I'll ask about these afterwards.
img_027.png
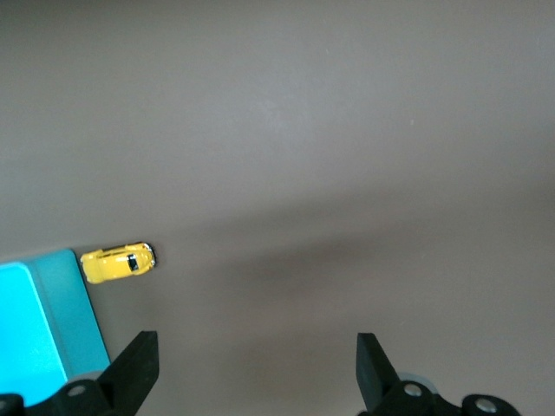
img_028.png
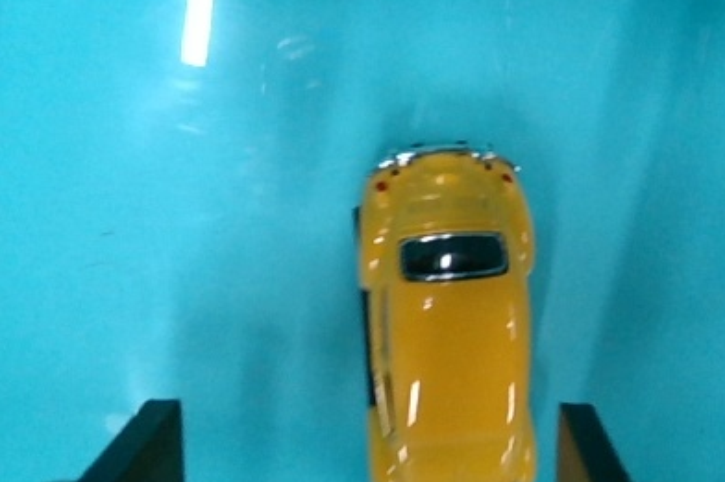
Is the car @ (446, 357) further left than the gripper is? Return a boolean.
False

